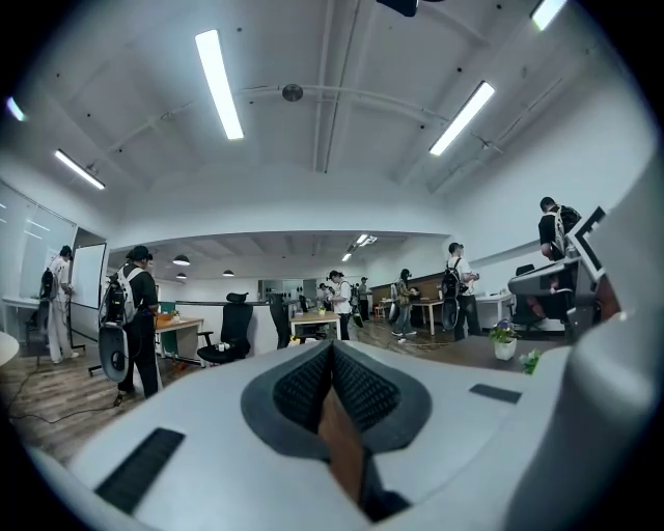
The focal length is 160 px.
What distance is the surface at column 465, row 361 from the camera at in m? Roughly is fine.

0.4 m

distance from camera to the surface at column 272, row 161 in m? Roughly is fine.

2.6 m

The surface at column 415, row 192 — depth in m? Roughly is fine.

3.0 m

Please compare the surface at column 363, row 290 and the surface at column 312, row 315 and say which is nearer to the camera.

the surface at column 312, row 315

